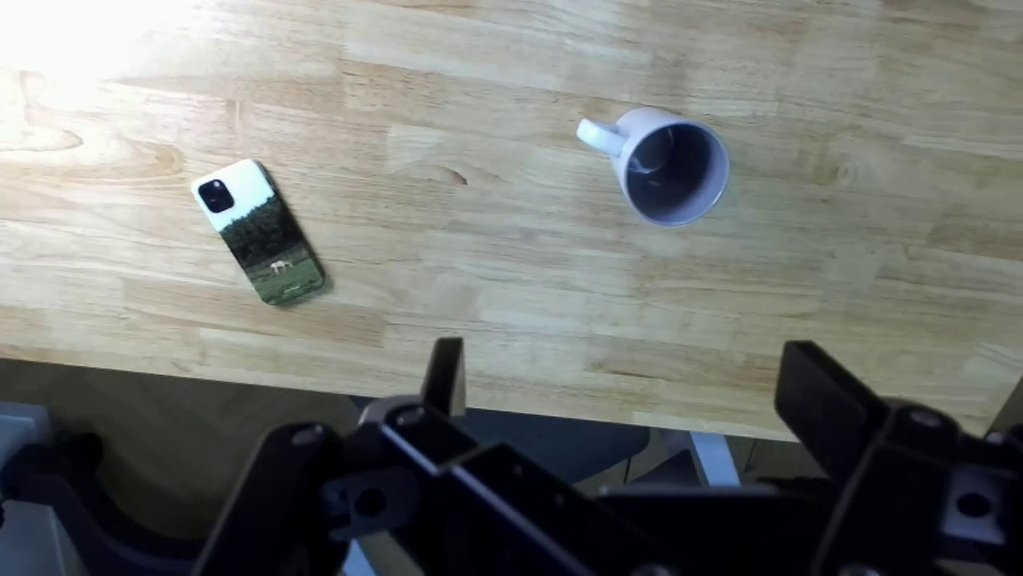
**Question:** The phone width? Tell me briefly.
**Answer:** 3.1 in or so.

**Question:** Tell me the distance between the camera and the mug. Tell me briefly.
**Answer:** The camera is 19.5 in from the mug.

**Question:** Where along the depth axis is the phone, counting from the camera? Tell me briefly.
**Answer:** Estimated at 23.8 in.

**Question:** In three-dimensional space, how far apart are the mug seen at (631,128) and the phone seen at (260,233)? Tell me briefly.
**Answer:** Best guess: 15.1 in.

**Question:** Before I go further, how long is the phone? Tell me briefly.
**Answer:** Roughly 6.0 in at its longest.

